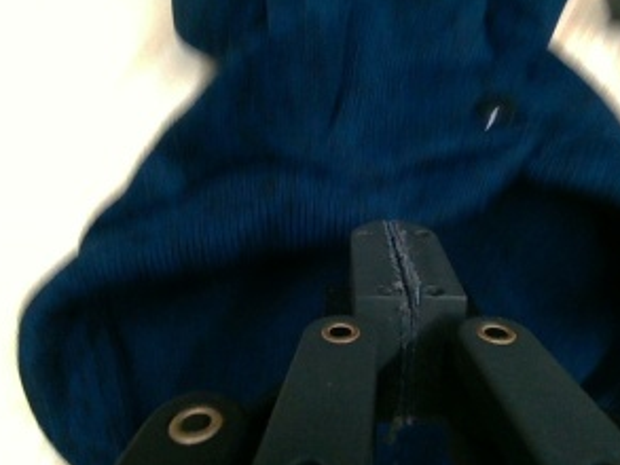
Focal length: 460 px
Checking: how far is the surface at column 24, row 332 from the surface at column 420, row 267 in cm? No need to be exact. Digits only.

11

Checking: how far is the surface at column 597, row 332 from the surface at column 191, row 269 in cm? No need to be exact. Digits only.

14

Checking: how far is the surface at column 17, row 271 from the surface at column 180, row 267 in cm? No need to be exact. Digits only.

7

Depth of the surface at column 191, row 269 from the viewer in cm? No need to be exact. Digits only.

14

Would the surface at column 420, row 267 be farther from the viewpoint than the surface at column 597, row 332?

nope

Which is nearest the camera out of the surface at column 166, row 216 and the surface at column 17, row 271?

surface at column 166, row 216

